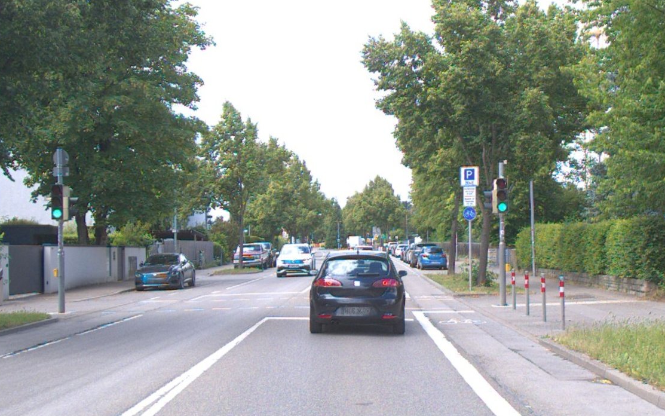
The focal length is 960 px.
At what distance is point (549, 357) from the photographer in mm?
13529

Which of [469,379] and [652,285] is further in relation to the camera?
[652,285]

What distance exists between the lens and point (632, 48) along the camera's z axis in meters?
25.1

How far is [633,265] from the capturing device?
26600 millimetres

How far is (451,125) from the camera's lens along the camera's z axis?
1329 inches

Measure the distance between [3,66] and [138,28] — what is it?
2.68m

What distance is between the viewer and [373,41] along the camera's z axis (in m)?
33.8

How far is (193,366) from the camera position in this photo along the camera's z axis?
12.6 m

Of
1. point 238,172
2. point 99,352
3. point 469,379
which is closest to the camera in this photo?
point 469,379

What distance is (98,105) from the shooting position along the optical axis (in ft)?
133

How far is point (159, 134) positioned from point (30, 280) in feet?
31.2

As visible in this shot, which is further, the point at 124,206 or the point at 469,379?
the point at 124,206

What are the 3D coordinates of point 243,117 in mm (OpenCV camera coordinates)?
(-5725, -5556, 62793)

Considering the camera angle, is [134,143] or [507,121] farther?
[134,143]

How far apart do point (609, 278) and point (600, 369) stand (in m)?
18.7

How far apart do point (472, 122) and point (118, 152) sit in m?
16.4

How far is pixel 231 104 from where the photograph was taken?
206 ft

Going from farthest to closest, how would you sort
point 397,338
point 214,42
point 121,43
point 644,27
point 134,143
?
point 214,42
point 134,143
point 644,27
point 121,43
point 397,338

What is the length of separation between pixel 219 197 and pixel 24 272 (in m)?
26.7

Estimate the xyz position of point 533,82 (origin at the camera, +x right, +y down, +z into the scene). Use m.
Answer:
(6.92, -4.12, 33.26)

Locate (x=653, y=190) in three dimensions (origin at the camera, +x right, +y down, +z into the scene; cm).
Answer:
(878, -47, 2615)

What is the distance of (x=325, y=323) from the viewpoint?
16.4m

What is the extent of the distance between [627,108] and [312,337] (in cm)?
1152
